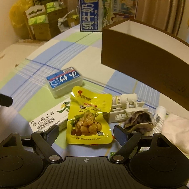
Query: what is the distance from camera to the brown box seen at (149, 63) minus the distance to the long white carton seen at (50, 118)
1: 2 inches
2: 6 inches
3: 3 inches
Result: 1
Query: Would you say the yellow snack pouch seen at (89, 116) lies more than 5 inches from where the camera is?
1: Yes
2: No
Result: 1
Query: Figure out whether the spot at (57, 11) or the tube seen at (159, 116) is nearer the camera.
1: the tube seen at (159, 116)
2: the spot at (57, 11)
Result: 1
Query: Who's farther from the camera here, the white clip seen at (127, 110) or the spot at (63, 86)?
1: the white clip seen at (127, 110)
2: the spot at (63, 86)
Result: 2
